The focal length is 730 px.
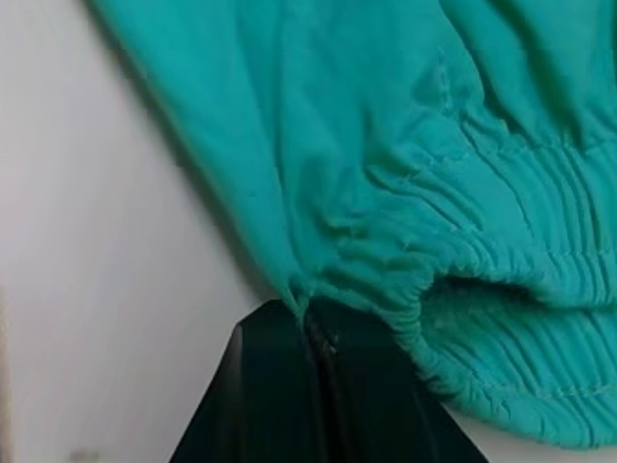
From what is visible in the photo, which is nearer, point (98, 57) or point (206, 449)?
point (206, 449)

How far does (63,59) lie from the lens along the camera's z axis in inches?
4.60

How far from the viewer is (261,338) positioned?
0.263 ft

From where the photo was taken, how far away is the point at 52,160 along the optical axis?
11.2cm

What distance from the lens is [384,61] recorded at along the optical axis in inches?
4.51

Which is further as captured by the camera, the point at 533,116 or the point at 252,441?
the point at 533,116

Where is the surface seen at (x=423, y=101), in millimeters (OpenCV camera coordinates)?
(17, -20, 113)

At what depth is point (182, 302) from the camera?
10.8 cm

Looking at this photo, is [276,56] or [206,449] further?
[276,56]

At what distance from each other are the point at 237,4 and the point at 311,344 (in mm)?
64

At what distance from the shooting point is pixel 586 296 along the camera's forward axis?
4.20 inches

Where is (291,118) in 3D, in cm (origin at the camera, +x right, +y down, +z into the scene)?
(-0.3, -1.7, 11.0)

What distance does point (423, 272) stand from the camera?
9.5 cm

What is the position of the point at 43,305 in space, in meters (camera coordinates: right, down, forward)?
(-0.040, 0.011, 0.106)

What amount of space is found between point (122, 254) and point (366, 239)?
0.123 feet

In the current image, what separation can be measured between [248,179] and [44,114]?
0.037m

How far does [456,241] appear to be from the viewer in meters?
0.099

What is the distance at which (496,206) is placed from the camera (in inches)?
4.24

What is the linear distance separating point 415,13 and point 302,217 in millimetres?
40

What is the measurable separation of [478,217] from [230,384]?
0.048 m

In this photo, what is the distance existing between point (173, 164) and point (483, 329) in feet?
0.173
